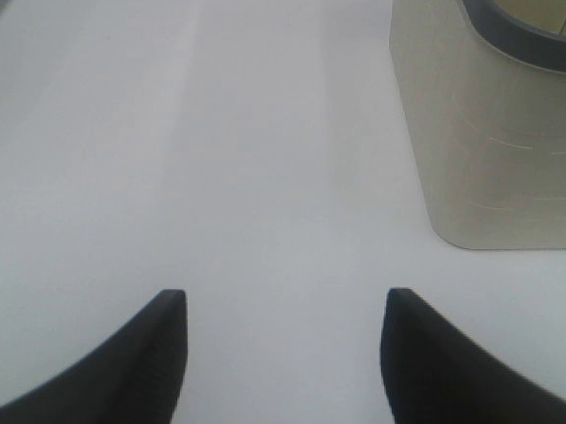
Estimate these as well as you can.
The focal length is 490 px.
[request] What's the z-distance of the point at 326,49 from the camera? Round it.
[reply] 60 cm.
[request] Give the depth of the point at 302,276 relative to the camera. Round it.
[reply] 41 cm.
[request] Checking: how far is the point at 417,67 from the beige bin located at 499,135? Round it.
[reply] 16 cm.
